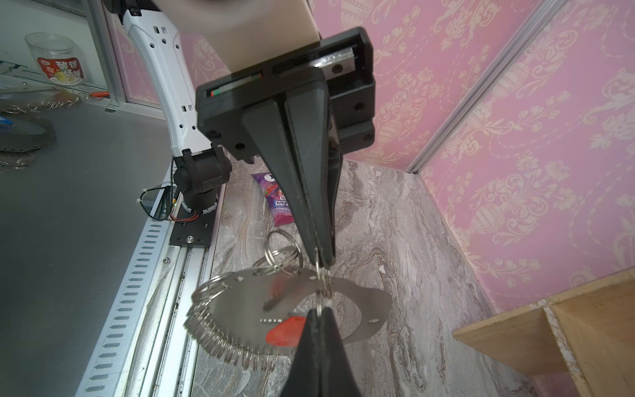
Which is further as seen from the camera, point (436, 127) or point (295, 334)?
point (436, 127)

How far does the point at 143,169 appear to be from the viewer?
49.7cm

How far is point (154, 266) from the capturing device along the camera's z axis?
0.391 metres

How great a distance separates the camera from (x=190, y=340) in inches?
13.77

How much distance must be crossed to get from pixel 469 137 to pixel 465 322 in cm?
54.6

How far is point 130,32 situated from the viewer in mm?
328

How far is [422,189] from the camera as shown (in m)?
0.860

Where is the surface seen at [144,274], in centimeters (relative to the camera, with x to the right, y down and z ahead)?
(-29.7, 12.9, 37.9)

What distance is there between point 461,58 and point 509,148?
28.6 cm

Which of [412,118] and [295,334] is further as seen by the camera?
[412,118]

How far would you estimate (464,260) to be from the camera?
68.8 cm

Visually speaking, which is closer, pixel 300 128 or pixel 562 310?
pixel 300 128

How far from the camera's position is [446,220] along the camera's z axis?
0.798 metres

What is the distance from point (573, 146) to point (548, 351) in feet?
1.396

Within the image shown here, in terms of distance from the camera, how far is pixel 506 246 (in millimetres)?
620

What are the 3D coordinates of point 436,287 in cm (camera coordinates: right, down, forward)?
(30.4, 23.0, 58.2)

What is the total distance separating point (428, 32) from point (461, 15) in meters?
0.087

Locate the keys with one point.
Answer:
[285, 331]
